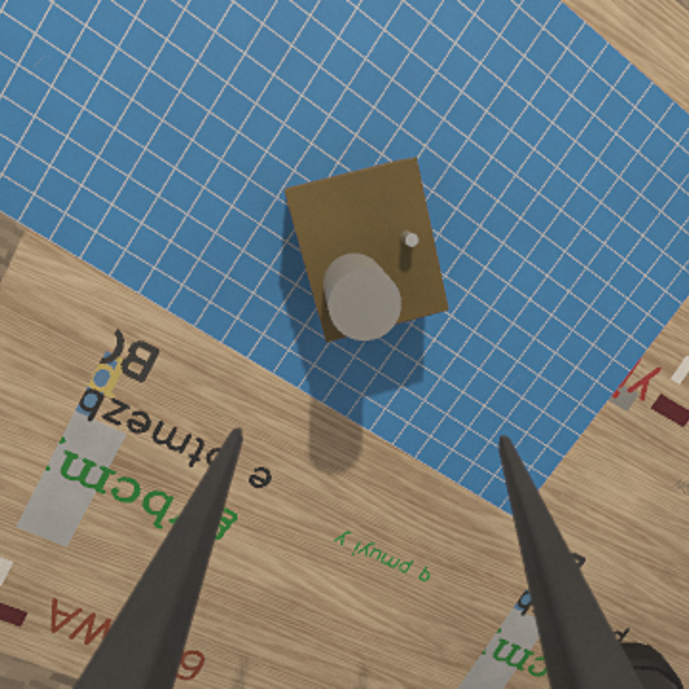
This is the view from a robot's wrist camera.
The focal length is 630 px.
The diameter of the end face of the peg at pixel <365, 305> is 3.0 cm.
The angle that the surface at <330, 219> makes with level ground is 0°.
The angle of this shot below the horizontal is 75°.
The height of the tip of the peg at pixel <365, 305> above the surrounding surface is 5.3 cm.
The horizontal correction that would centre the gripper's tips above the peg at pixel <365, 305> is 1.4 cm.
